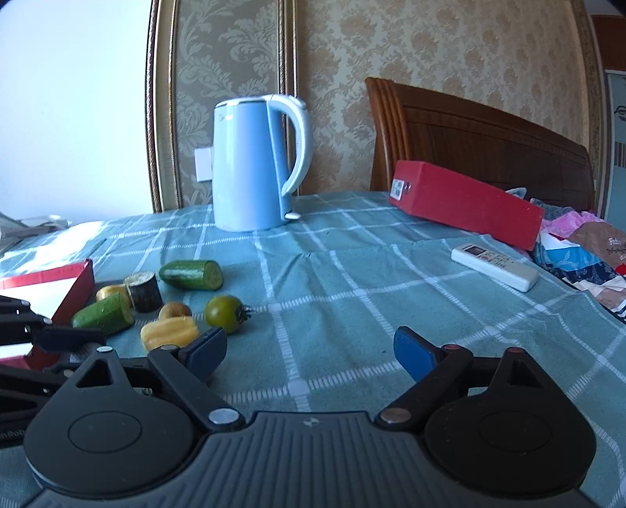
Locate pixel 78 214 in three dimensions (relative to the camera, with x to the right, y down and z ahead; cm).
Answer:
(-71.1, -14.1, 68.2)

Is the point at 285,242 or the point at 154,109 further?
the point at 154,109

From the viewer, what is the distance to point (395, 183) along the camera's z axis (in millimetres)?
595

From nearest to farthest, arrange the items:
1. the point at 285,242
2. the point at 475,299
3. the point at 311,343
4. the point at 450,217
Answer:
the point at 311,343 < the point at 475,299 < the point at 285,242 < the point at 450,217

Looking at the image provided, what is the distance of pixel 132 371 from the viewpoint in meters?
0.072

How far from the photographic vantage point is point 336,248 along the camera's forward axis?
416 mm

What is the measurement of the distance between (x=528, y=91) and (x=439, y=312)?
1.501 metres

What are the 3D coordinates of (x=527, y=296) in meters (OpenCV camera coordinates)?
(0.254, 0.043, 0.273)

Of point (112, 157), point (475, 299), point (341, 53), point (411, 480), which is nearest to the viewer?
point (411, 480)

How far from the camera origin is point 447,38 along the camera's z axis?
794mm

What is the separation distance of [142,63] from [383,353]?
86.4 cm

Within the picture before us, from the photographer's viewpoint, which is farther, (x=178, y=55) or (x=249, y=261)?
(x=178, y=55)

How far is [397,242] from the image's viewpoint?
1.402ft

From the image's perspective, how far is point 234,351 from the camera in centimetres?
21.9

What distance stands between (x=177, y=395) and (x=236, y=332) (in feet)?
0.611

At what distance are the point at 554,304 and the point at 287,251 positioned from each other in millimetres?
355

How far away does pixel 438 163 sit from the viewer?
2.766ft

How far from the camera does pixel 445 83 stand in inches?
34.04

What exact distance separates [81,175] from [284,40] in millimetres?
705

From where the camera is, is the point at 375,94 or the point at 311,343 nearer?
the point at 311,343

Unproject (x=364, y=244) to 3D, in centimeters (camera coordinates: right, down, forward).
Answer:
(7.9, -2.3, 42.6)

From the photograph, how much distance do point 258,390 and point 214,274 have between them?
161 millimetres

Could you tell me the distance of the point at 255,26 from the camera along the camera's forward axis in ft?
1.996
